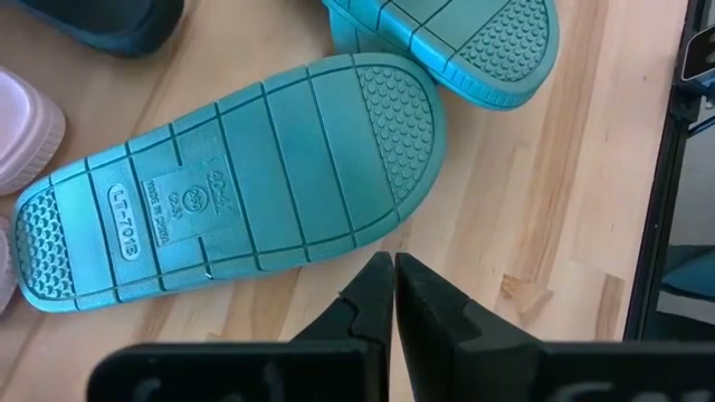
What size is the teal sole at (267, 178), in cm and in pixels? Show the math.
Physical size ≈ 23.7 cm
Endpoints: (13, 263), (444, 120)
Apparent size = √((444 − 13)² + (263 − 120)²) = 454 px
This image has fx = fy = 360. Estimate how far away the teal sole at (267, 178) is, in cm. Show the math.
Distance = focal length × physical size / apparent size = 360 × 23.7 / 454 = 18.8 cm
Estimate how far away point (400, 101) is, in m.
0.194
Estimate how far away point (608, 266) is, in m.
0.265
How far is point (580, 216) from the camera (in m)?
0.269
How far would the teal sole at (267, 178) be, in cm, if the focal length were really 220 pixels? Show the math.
Distance = focal length × physical size / apparent size = 220 × 23.7 / 454 = 11.5 cm
